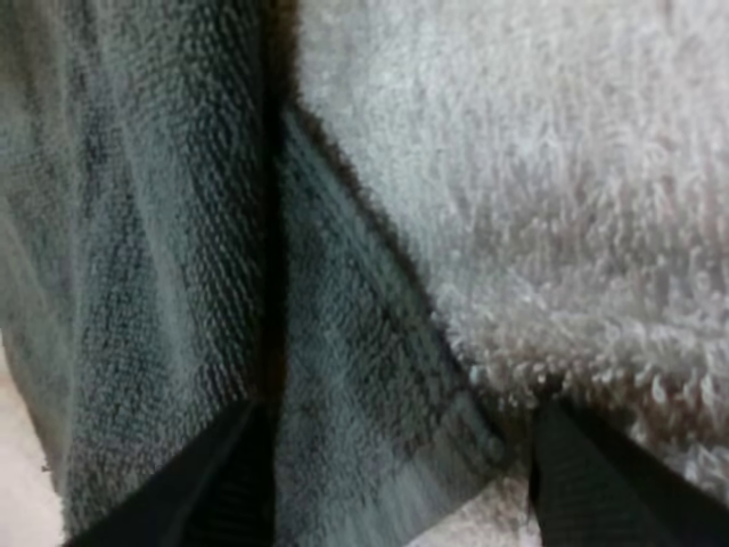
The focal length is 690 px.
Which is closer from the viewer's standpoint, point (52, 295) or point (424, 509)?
point (424, 509)

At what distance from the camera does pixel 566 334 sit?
0.112 metres

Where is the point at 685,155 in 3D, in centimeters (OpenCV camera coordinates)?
(4.1, -1.7, 9.2)

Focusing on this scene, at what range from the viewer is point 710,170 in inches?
3.55

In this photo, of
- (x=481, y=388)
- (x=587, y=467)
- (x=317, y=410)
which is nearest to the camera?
(x=587, y=467)

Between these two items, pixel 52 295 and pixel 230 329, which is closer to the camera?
pixel 230 329

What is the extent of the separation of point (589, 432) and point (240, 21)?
98 millimetres

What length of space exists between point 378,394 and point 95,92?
104 mm

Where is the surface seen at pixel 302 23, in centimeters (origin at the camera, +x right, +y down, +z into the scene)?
(-1.3, -4.9, 13.2)

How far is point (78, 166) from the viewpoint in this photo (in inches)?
6.87

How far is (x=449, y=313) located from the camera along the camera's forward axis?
0.420 ft

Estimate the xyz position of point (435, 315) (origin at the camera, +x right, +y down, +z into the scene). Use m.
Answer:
(0.012, 0.006, 0.130)

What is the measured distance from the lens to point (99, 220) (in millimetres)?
170

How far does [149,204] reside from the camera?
14.9 cm

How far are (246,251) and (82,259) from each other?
0.055m

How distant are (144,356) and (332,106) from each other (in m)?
0.073

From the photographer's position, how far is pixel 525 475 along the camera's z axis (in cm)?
12.5

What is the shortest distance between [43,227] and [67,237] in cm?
1.8

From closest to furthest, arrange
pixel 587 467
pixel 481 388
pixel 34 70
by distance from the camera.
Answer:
1. pixel 587 467
2. pixel 481 388
3. pixel 34 70

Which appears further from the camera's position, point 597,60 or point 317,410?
point 317,410

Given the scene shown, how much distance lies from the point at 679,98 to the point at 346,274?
70 mm

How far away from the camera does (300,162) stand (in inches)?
5.53

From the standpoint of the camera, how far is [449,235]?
0.122 m
